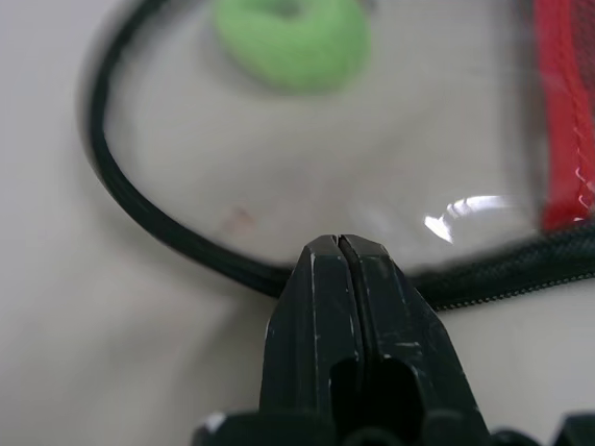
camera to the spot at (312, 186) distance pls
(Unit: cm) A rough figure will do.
Roughly 11 centimetres.

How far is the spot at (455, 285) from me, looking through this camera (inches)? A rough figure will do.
3 inches or so.

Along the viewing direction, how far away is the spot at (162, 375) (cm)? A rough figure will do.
About 9 centimetres.

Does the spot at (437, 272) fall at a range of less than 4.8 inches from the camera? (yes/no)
Yes

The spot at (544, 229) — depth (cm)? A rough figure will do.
10 centimetres or so.

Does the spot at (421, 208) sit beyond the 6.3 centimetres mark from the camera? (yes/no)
Yes

